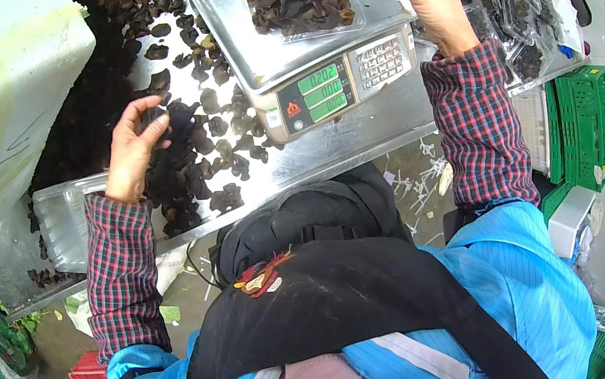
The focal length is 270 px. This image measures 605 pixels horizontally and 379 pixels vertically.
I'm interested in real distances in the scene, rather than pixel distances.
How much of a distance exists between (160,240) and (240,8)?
443 millimetres

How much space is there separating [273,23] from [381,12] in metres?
0.194

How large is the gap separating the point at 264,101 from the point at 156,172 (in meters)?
0.230

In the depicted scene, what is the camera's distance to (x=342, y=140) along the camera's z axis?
521mm

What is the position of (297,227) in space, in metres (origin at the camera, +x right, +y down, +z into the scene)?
(-0.006, 0.051, 0.353)

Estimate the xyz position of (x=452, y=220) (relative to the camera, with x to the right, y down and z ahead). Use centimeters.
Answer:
(18.5, 3.9, 29.0)

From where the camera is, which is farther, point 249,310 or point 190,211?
point 190,211

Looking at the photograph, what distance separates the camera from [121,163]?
10.27 inches

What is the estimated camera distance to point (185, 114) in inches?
16.87

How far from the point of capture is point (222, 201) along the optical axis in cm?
47.8

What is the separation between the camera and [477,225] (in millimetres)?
220

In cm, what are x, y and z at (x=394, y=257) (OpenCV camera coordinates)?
(7.8, 5.7, 21.2)

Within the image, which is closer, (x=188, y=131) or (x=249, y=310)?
(x=249, y=310)

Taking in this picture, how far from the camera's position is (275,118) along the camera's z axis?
42.3 cm

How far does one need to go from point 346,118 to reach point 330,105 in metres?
0.067

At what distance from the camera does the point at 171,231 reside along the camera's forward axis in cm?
48.3

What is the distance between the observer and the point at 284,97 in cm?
40.7

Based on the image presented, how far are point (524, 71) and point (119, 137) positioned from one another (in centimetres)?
97.0

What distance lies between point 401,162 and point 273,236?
4.049 feet

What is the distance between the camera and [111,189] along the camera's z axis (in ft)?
0.841
